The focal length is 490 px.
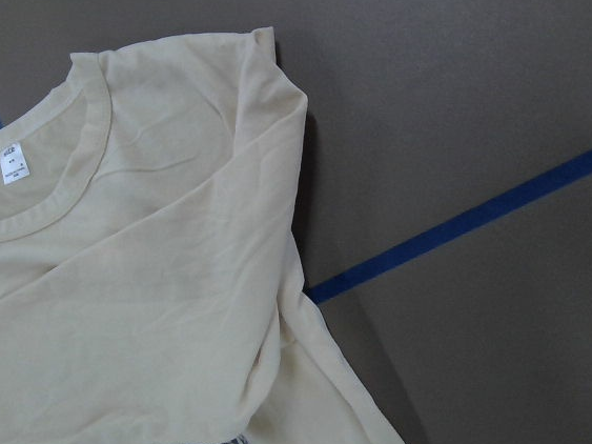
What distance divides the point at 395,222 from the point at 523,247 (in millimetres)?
63

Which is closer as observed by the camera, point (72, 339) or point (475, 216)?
point (475, 216)

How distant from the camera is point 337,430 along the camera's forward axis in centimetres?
26.3

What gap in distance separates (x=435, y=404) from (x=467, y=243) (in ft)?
0.28

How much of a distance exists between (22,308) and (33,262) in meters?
0.03

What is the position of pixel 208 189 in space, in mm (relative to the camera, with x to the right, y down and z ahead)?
(-51, -19, 285)

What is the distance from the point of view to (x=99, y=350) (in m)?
0.31

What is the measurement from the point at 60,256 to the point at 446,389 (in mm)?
257

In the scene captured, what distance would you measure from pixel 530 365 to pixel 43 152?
1.081ft

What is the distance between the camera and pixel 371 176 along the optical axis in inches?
10.35

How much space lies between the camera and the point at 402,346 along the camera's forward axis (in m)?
0.26

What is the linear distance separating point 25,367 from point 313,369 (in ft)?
0.69

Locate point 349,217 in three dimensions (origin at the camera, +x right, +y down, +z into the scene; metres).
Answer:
(0.029, -0.003, 0.266)

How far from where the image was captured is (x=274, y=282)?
25.2cm

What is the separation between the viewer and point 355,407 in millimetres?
241

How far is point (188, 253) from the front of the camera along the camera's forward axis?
0.29 m

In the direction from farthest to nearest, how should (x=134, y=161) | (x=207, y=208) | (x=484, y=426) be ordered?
1. (x=134, y=161)
2. (x=207, y=208)
3. (x=484, y=426)

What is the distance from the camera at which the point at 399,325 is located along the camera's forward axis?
0.839 ft

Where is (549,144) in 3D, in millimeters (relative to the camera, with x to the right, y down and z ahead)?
(123, -38, 234)

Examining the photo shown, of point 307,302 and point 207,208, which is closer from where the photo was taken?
point 307,302

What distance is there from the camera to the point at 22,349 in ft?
1.10

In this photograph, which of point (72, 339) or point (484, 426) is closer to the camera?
point (484, 426)

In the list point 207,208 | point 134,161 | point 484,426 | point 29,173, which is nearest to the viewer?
point 484,426
